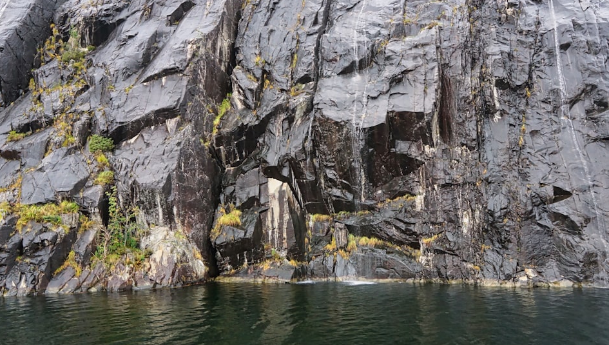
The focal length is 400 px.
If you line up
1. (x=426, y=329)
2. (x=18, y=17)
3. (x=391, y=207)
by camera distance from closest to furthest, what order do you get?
(x=426, y=329)
(x=391, y=207)
(x=18, y=17)

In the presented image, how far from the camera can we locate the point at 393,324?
13.0m

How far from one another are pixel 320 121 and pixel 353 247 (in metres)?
8.20

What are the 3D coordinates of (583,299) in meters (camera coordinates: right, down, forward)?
(11.19, 5.09, 16.05)

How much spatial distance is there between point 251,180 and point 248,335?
15555mm

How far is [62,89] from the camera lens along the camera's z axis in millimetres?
32683

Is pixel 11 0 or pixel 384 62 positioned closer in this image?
pixel 384 62

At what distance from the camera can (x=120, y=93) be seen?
30.3m

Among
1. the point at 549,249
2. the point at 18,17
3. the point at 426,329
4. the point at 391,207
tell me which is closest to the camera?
the point at 426,329

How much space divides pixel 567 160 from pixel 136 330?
73.9 ft

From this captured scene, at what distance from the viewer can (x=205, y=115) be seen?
29.0 meters

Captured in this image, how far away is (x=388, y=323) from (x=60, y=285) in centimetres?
1916

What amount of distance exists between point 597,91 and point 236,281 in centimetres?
2397

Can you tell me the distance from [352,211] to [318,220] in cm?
222

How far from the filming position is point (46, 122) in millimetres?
31055

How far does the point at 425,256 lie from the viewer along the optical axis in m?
23.0

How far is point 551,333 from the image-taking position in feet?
38.1

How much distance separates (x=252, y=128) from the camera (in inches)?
1099

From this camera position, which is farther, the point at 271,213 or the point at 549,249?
the point at 271,213

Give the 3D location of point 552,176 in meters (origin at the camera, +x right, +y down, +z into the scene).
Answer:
(13.58, 0.21, 21.87)

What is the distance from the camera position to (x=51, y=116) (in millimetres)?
31125

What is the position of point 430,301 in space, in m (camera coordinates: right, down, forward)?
(5.18, 5.28, 16.49)
